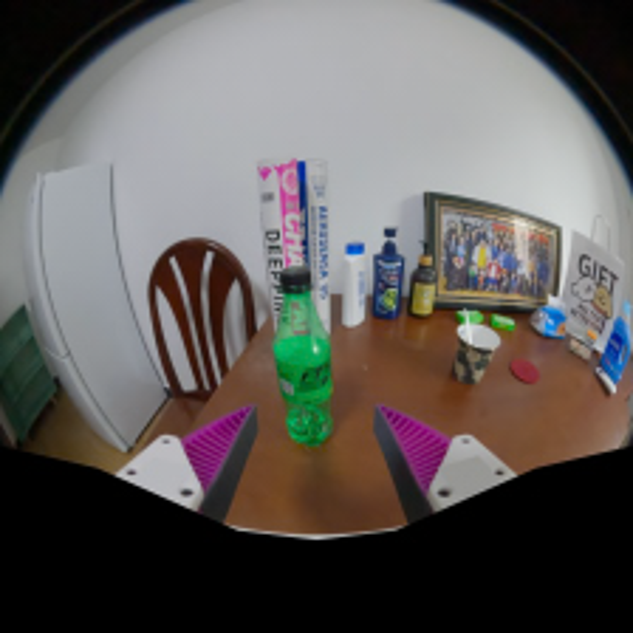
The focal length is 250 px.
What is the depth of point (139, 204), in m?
0.765
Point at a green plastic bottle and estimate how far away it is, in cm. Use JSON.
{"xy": [300, 351], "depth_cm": 24.6}
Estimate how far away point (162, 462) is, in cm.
7.3
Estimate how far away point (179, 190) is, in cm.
72.9
